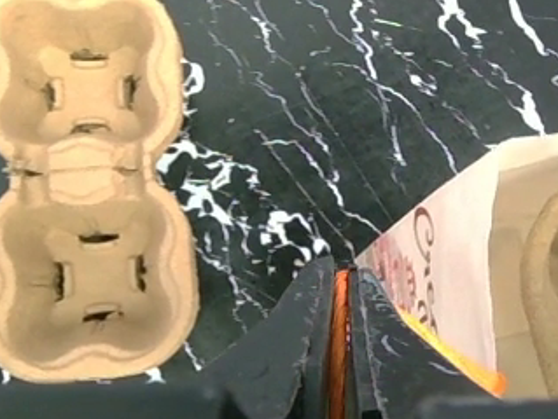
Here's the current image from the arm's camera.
More than 0.5 m between the camera and the spot at pixel [139, 161]?
=> no
Depth to the spot at pixel [0, 65], please.
=> 0.371 m
In this image, is the spot at pixel [543, 133] over 0.9 m away from the camera?
=> no
How far away from the viewer does the spot at pixel [273, 81] sit?
=> 0.452 m
Estimate the camera's range to the spot at pixel [77, 325].
=> 0.390 m
